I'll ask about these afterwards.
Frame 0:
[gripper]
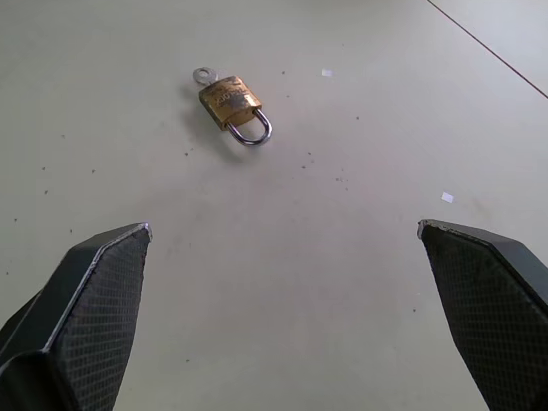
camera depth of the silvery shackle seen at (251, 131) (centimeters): 20
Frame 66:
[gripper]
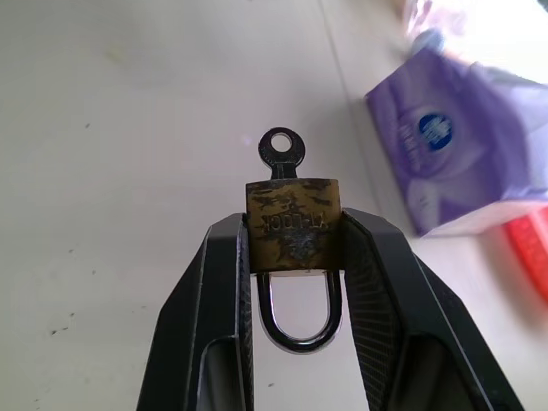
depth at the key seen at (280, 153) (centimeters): 11
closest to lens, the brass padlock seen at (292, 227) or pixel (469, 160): brass padlock seen at (292, 227)
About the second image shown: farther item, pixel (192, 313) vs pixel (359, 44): pixel (359, 44)
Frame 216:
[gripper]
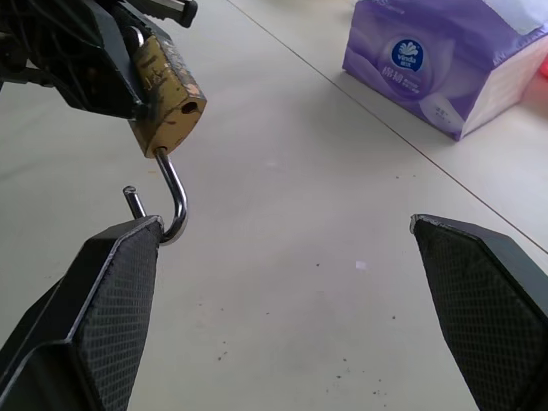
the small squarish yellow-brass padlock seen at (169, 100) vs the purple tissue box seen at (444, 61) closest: small squarish yellow-brass padlock
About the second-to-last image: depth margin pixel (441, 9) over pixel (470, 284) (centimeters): 12
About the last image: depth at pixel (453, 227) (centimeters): 9
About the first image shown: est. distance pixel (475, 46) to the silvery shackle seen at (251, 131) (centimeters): 16
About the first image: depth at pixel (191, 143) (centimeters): 19
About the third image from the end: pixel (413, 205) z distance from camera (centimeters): 19
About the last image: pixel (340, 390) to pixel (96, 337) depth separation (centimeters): 12
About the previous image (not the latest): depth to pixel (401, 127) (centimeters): 27
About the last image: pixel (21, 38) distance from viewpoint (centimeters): 11
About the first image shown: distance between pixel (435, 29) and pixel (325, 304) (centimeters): 20
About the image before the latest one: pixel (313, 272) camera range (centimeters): 10
